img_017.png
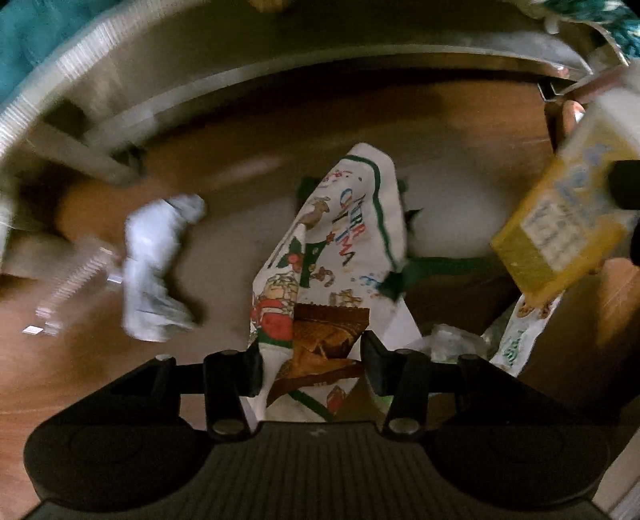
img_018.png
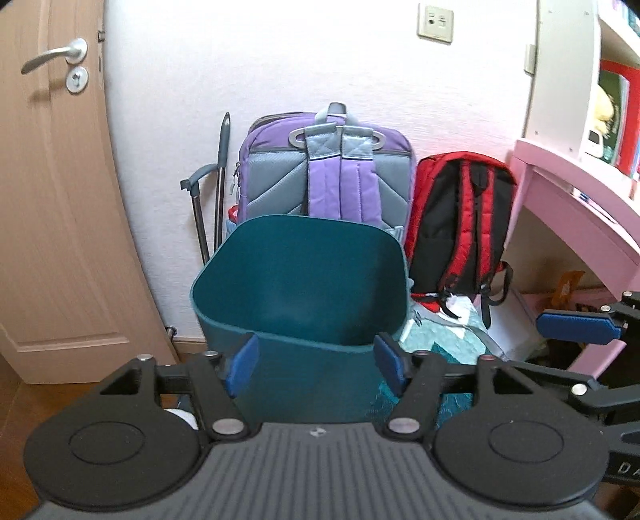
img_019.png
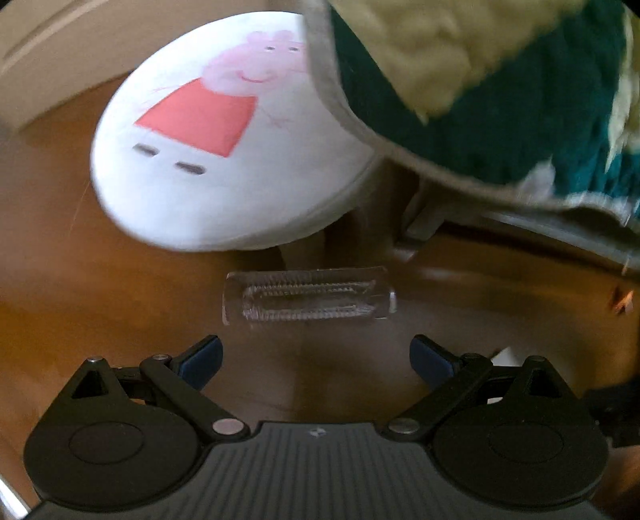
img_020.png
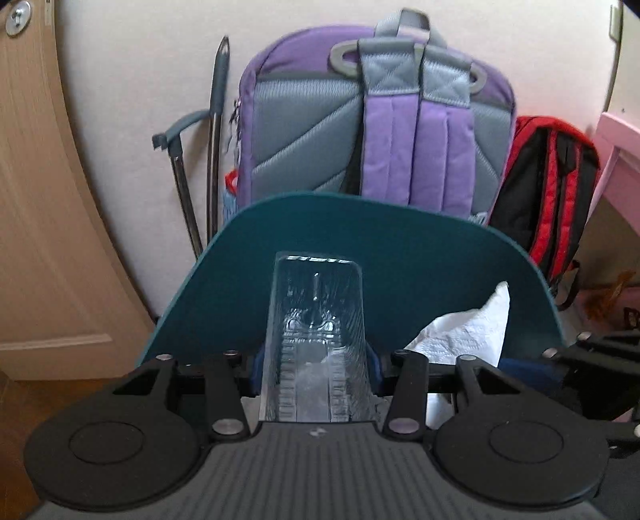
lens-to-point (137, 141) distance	39.9 centimetres
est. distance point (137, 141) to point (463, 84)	47.3 centimetres
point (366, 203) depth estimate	21.4 centimetres
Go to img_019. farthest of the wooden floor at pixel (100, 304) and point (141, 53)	Point (141, 53)
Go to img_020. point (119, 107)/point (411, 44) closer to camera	Point (411, 44)
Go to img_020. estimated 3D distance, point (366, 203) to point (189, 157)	32.9 centimetres
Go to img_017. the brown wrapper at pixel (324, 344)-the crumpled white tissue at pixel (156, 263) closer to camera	The brown wrapper
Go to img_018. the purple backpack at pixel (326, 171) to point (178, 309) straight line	65.7 centimetres
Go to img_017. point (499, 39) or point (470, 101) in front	Point (499, 39)
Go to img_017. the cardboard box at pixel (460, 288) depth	29.8 centimetres
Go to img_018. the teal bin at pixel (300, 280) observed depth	46.7 centimetres
